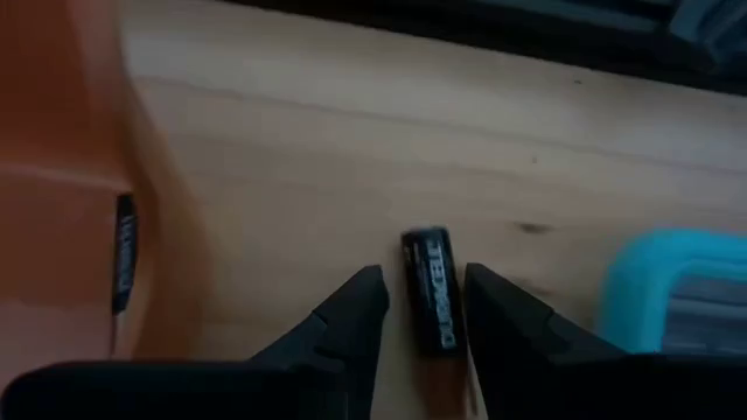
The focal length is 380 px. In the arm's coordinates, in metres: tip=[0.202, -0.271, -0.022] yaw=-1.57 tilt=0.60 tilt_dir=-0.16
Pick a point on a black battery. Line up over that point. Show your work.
Black battery: pixel (432, 291)
Going straight down, the gripper lands at: (412, 275)
Error right in the picture ~ 0.003 m
Error up in the picture ~ -0.005 m
Picture right, in the arm's axes = (cos(yaw), sin(yaw)) = (cos(-1.57), sin(-1.57)) = (0.001, -1.000)
Picture up, in the arm's axes = (-sin(yaw), cos(yaw)) = (1.000, 0.001)
Move = error right * picture right + error up * picture up = 0.003 * (0.001, -1.000) + (-0.005) * (1.000, 0.001) = (-0.005, -0.003) m
New position = tip + move = (0.202, -0.271) + (-0.005, -0.003) = (0.197, -0.274) m
Length of the move = sqrt((-0.005)**2 + (-0.003)**2) = 0.006 m
Lined up before the move (within 0.02 m)? 0.006 < 0.02, so yes
